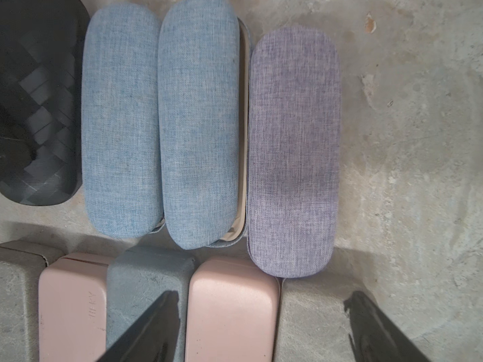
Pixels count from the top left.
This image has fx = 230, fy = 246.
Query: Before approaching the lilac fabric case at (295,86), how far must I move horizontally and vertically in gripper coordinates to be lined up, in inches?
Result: right 0.8in; up 2.6in
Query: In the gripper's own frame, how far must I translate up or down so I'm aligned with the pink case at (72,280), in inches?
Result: down 2.9in
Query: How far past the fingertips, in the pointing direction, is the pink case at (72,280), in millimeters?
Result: 67mm
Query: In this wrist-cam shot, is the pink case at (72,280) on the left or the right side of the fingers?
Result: left
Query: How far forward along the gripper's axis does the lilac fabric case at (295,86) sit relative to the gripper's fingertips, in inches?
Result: 3.5in
